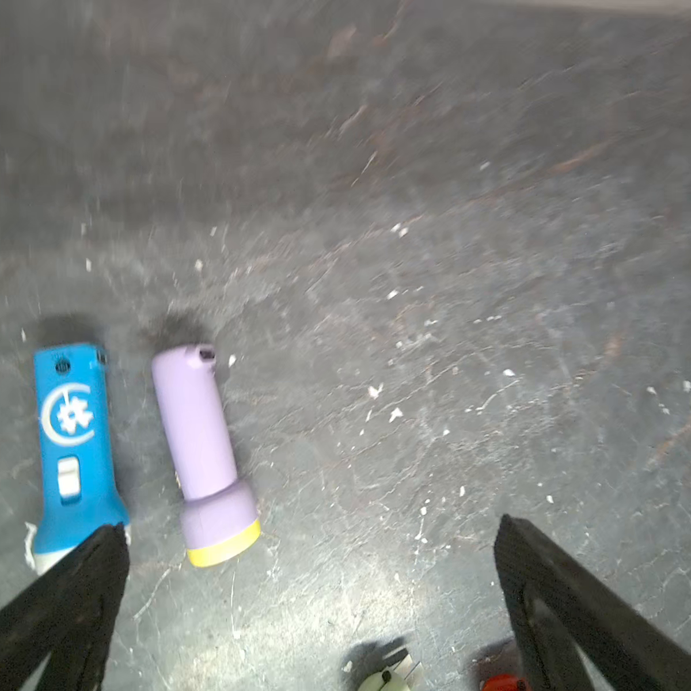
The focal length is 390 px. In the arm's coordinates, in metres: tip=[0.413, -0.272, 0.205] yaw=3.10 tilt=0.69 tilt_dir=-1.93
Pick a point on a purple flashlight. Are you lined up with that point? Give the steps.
Purple flashlight: pixel (219, 519)
Spot straight below the gripper: (248, 455)
Error right in the picture ≈ -0.020 m
Error up in the picture ≈ -0.029 m
Picture right, in the arm's axes = (cos(yaw), sin(yaw)) = (cos(3.10), sin(3.10)) = (-0.999, 0.042)
Picture up, in the arm's axes = (-sin(yaw), cos(yaw)) = (-0.042, -0.999)
Move = error right × picture right + error up × picture up = -0.020 × (-0.999, 0.042) + (-0.029) × (-0.042, -0.999) = (0.021, 0.028) m
Target = tip + move = (0.413, -0.272) + (0.021, 0.028) = (0.434, -0.244) m
Length of the move = √(0.021² + 0.028²) = 0.035 m
Lined up (within 0.02 m)? 0.035 ≥ 0.02, so no
